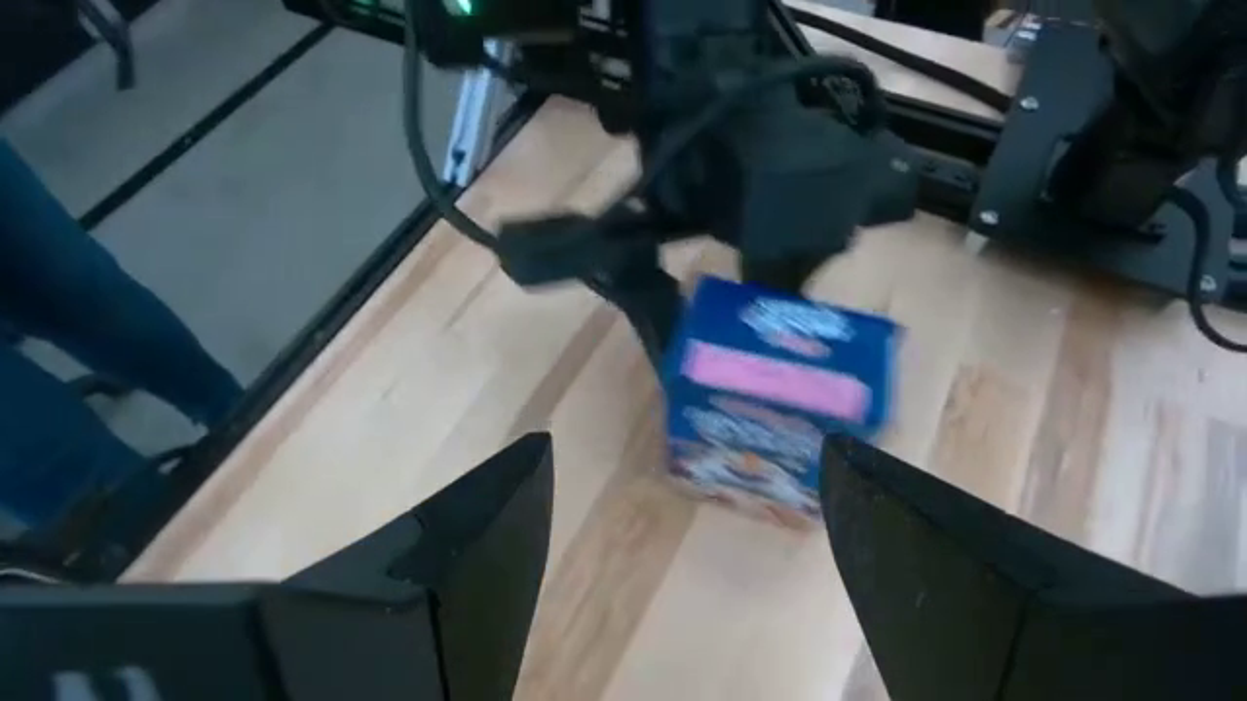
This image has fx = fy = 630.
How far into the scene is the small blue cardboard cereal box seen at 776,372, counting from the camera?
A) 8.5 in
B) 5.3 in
A
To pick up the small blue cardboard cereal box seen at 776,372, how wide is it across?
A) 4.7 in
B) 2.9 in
B
